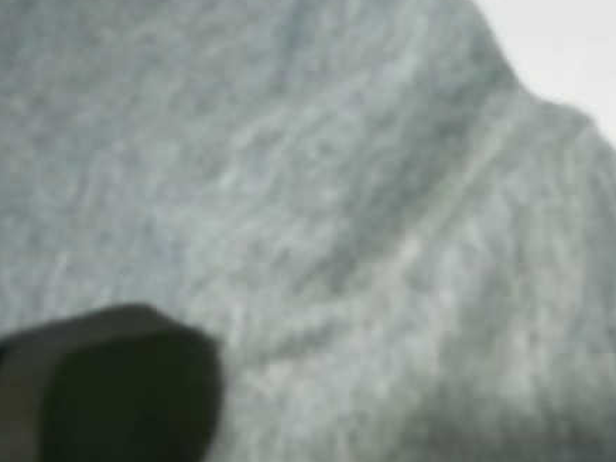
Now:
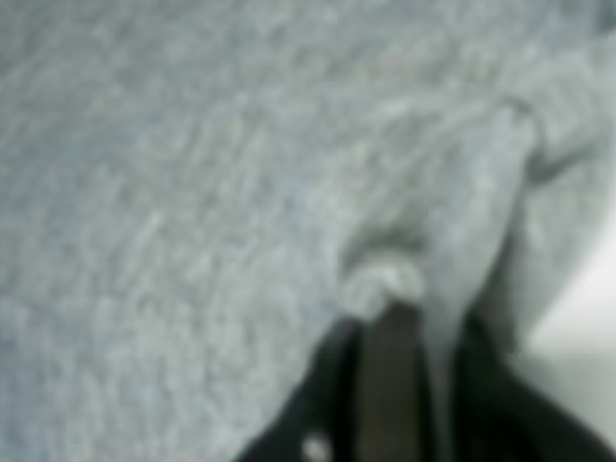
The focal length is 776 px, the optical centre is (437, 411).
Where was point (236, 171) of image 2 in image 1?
[133, 205]
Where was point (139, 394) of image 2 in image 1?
hidden
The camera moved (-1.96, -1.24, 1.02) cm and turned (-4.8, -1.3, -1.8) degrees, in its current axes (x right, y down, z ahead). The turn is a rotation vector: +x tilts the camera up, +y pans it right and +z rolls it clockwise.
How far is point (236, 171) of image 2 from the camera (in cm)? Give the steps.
In image 1: (133, 205)
Lens distortion: small
Without the rotation = (133, 205) rotated by (4.8, 1.3, 1.8) degrees = (153, 126)
Parallax in x = 153 - 236 = -83 px
Pixels from centre = 153 - 437 = -284 px
Depth = (focal length * move right - pixels from centre * move ahead) / parallax = (776 * (-1.96) - (-284) * 1.02) / (-83) = (-1520.96 - (-289.68)) / (-83) = -1231.28 / (-83) = 14.8 cm
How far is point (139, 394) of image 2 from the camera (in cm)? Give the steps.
In image 1: hidden, so can't triangulate
Depth: about 14.1 cm
